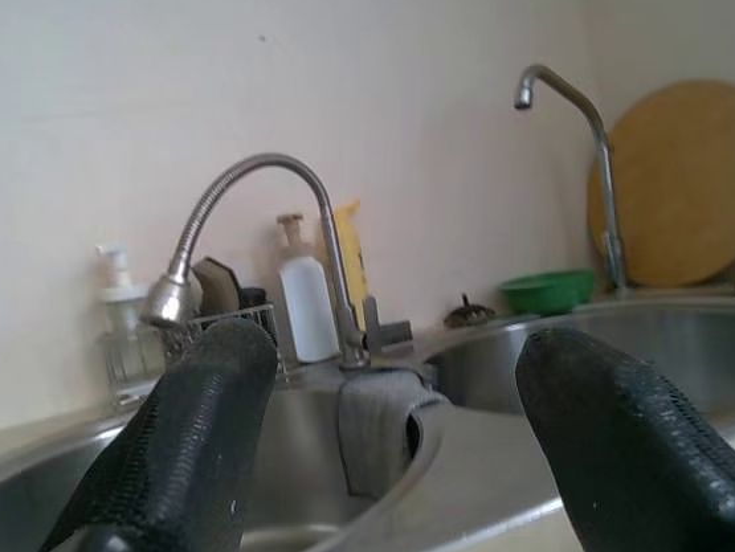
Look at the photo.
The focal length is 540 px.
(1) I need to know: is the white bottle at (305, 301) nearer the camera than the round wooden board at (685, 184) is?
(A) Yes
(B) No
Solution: (A) Yes
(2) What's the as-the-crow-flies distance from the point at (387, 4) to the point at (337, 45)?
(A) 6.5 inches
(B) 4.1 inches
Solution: (B) 4.1 inches
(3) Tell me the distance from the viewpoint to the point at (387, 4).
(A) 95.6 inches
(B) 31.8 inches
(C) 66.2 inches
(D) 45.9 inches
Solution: (B) 31.8 inches
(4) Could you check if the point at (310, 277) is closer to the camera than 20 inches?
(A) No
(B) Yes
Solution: (A) No
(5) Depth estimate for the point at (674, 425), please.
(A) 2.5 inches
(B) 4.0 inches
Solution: (A) 2.5 inches
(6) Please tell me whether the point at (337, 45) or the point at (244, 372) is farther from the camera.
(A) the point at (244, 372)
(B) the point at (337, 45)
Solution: (B) the point at (337, 45)
